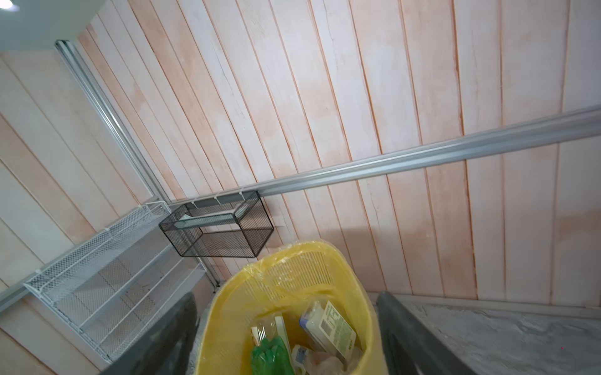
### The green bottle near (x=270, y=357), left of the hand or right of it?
Left

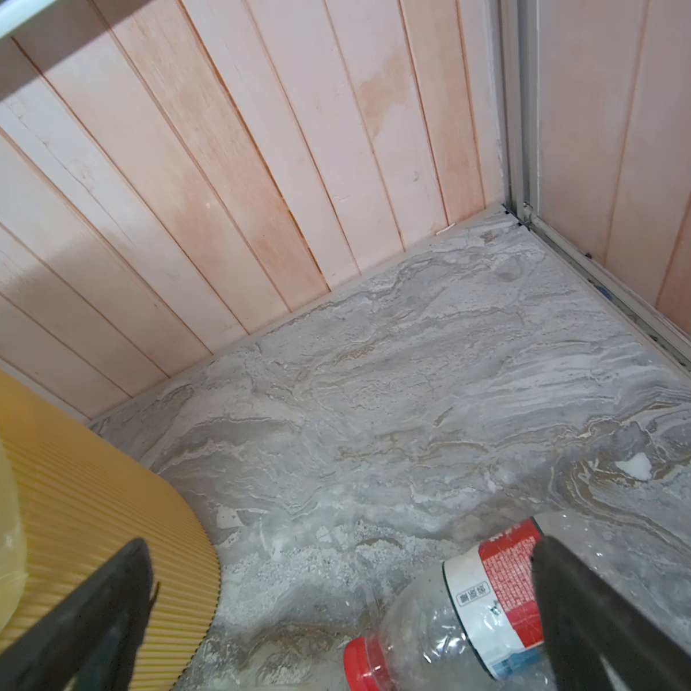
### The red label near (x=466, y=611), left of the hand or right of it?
Right

